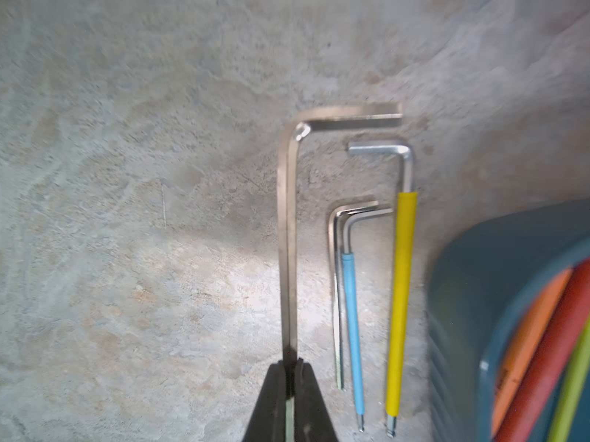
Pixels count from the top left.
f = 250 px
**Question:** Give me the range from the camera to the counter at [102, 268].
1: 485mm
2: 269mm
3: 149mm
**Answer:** 3

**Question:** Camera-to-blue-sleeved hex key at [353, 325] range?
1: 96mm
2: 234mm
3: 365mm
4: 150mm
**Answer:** 4

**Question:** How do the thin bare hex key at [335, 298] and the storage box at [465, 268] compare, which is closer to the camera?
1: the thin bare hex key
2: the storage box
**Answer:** 2

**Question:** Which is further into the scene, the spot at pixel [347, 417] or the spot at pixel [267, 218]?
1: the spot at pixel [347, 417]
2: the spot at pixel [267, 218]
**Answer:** 1

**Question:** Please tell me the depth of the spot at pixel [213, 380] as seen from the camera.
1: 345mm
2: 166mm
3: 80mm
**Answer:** 2

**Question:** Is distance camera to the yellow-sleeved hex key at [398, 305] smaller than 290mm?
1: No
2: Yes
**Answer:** 2

